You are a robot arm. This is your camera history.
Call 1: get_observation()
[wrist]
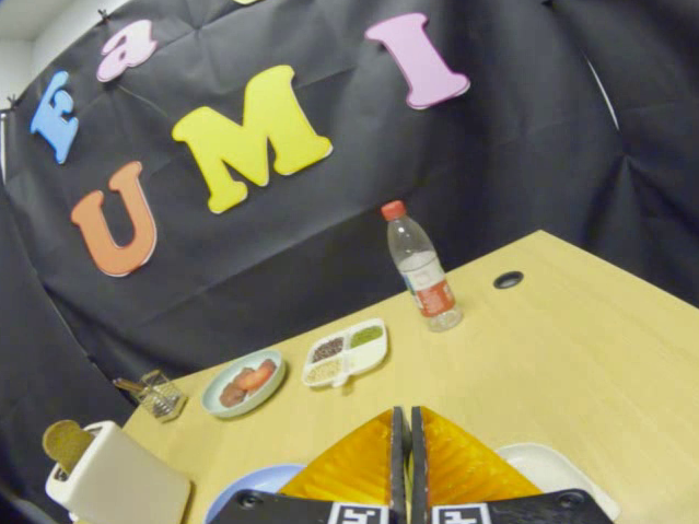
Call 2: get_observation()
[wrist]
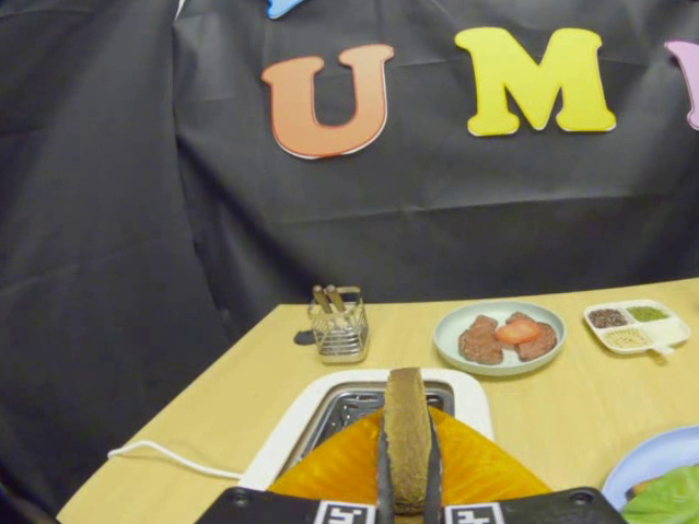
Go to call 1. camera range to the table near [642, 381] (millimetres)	238
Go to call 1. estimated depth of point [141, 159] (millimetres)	825
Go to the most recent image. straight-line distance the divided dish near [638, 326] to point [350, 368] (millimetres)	458
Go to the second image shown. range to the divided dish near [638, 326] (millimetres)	402
